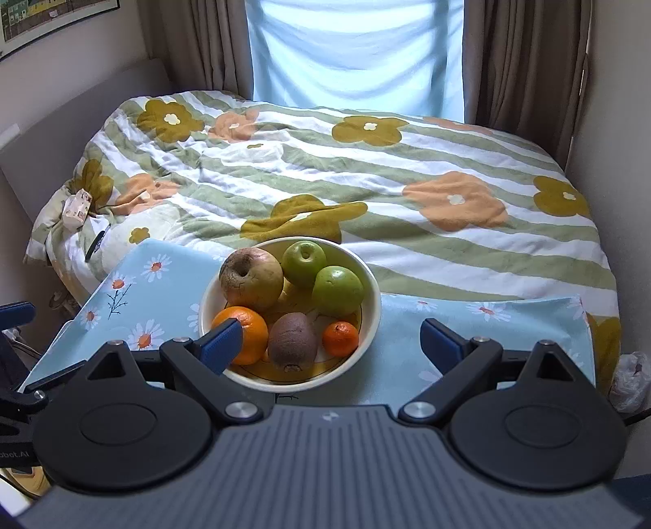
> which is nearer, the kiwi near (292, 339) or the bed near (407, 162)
The kiwi.
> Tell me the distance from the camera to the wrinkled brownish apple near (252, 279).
30.2 centimeters.
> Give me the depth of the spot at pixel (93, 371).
6.1 centimeters.
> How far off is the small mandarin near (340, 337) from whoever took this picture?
28.1 centimeters.
